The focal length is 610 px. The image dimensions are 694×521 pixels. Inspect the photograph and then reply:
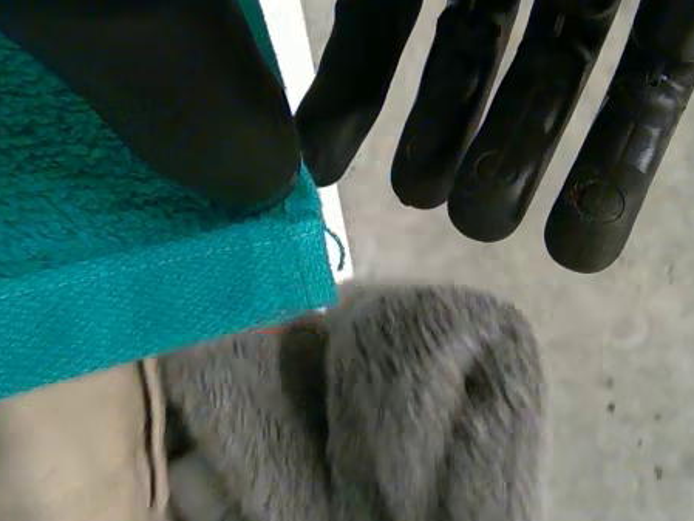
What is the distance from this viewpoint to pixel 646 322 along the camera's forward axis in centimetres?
49.7

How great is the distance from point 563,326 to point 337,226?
0.707 feet

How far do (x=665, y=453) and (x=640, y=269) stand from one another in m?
0.17

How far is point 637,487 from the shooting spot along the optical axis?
20.73 inches

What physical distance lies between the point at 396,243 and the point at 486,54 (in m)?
0.42

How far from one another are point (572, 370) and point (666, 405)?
0.09 meters

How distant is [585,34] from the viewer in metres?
0.12

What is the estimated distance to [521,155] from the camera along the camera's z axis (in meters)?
0.12

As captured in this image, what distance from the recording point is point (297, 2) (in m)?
0.52

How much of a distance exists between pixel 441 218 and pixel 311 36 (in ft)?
0.64

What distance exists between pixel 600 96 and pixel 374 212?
8.35 inches

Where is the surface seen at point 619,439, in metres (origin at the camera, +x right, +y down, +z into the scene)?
(0.242, 0.160, 0.523)

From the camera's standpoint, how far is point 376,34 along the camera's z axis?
0.445 ft

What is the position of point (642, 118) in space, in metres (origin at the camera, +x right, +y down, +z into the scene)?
(0.057, -0.027, 0.112)

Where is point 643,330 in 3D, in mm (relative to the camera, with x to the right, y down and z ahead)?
(253, 59, 499)

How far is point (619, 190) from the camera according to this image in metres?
0.11

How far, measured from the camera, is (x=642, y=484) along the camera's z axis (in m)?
0.53

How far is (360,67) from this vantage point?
0.14m
